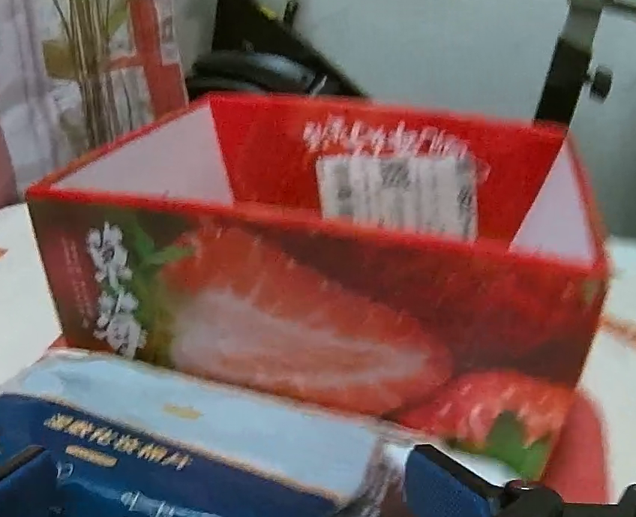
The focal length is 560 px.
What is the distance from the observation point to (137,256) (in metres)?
0.282

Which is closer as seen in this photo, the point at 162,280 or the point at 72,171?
the point at 162,280

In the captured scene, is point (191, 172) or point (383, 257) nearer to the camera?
point (383, 257)

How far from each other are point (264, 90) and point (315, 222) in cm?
80.8

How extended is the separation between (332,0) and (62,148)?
2.393 ft

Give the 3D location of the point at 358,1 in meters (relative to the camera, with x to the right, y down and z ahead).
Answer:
(0.102, -0.561, 1.135)

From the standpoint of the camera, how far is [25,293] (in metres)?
0.440

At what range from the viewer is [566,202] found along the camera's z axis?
31.9 centimetres

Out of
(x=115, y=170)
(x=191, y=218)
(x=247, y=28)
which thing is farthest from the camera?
(x=247, y=28)

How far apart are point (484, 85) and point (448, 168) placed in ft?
2.658

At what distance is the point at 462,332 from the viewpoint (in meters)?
0.238

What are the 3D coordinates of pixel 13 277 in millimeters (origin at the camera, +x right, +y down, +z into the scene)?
(-281, 13, 467)

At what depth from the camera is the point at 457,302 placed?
232 millimetres

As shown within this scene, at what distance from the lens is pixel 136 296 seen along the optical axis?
0.973 feet

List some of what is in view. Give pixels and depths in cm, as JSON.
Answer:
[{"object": "exercise bike", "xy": [238, 9], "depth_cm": 93.8}, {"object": "strawberry box", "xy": [295, 320], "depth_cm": 26.6}]

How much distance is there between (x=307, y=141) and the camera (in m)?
0.463

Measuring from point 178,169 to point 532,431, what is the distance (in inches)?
12.87

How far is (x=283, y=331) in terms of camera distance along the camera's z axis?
0.272m
